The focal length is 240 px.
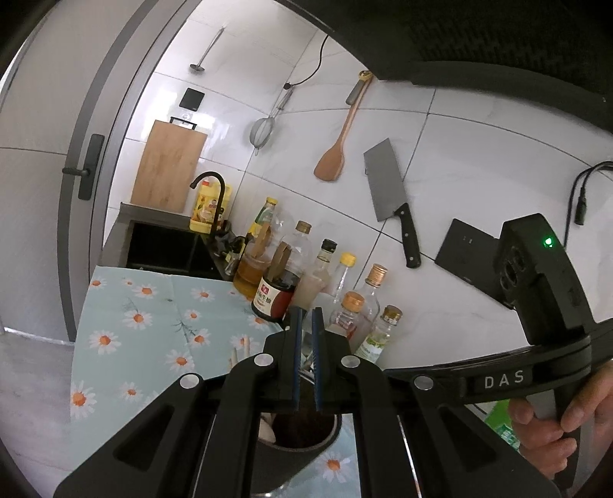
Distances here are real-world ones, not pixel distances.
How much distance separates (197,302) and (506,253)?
58.2 centimetres

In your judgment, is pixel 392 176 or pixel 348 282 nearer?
pixel 392 176

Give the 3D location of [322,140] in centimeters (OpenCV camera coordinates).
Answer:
(4.3, -35.3, 66.3)

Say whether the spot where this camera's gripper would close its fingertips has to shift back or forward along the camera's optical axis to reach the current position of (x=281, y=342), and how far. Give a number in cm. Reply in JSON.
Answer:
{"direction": "back", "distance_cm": 3.8}

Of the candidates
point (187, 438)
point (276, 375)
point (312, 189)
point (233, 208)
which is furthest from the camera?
point (233, 208)

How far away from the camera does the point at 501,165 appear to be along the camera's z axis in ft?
0.960

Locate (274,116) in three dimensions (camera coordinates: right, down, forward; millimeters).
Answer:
(-150, -625, 922)

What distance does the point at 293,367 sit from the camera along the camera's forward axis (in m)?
0.078

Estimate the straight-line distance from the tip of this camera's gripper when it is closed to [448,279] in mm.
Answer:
338

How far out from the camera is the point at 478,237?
1.062 feet

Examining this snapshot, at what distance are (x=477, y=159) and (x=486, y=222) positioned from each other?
124 millimetres

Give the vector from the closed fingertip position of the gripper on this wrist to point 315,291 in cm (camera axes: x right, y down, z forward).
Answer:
(1.6, 4.4, 39.0)

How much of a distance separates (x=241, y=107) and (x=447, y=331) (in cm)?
110.6

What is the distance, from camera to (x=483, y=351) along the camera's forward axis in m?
0.290

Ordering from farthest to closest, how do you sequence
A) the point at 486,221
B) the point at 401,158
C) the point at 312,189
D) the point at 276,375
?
the point at 312,189 → the point at 401,158 → the point at 486,221 → the point at 276,375

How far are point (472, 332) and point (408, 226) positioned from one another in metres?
0.227

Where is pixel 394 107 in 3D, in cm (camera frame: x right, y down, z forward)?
(21.5, -36.9, 47.6)

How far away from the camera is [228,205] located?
3.528 ft

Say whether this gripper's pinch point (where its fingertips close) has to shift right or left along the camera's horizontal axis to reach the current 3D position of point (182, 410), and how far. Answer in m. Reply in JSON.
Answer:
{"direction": "left", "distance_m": 0.037}

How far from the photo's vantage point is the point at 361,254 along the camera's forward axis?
1.687ft

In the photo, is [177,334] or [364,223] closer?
[177,334]

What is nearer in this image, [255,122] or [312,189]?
[312,189]

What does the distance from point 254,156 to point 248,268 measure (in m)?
0.623

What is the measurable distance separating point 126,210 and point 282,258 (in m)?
0.763

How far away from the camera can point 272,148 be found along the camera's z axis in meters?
0.881

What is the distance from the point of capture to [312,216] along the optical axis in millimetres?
650

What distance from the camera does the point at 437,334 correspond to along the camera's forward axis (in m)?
0.361
